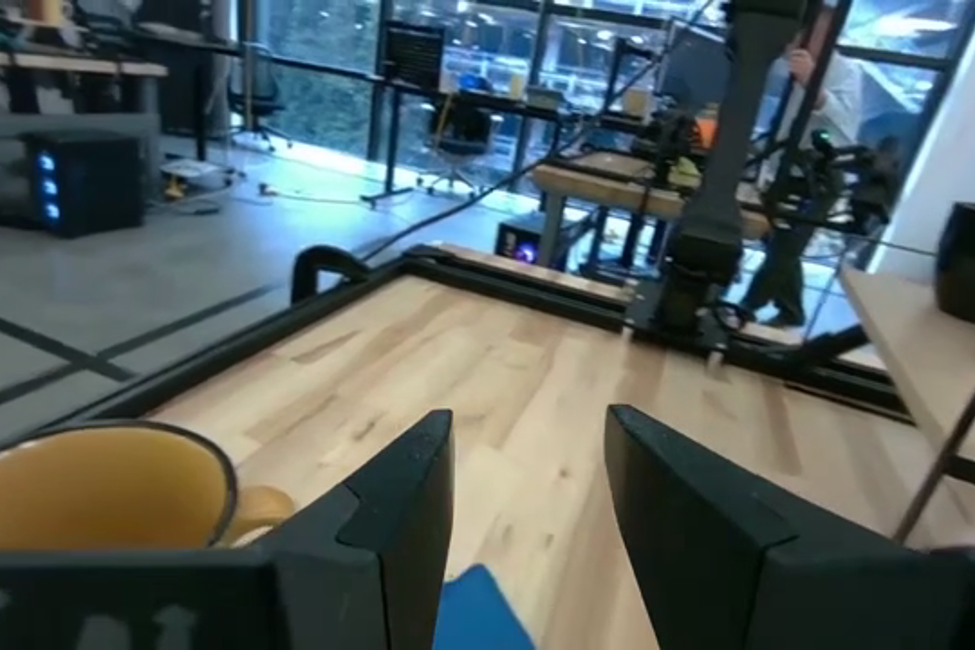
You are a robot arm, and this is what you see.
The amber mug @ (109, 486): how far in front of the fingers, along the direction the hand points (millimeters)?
136 mm

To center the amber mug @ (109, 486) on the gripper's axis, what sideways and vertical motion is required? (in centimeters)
Left: 18.3 cm, down: 10.8 cm

